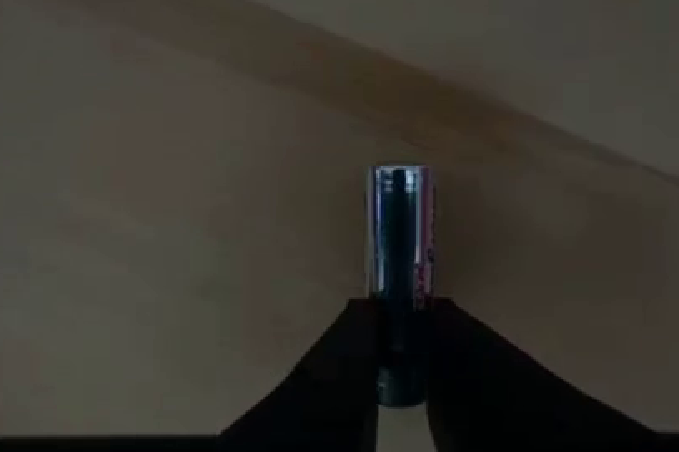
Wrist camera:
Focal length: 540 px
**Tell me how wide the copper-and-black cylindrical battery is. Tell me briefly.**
It measures about 1.1 centimeters.

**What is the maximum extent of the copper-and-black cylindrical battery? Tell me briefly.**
My estimate is 4.3 centimeters.

